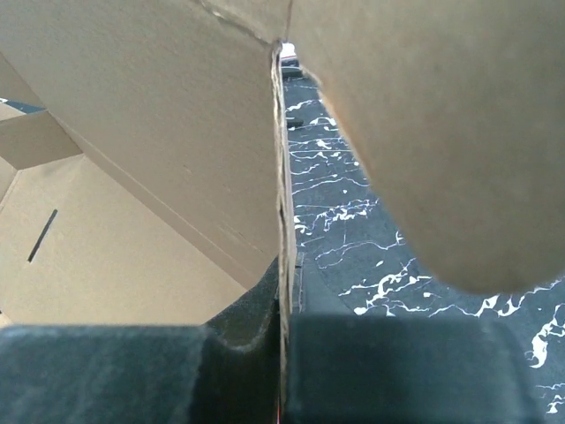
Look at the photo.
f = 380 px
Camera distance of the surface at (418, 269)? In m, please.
That's 0.413 m.

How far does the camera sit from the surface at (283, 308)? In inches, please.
That's 3.5 in.

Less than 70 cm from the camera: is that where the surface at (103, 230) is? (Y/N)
Y.

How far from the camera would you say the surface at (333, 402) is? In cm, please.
Its depth is about 2.9 cm.

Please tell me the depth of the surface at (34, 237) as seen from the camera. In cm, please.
About 38.5 cm from the camera.

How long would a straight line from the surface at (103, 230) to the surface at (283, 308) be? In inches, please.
Close to 11.8 in.

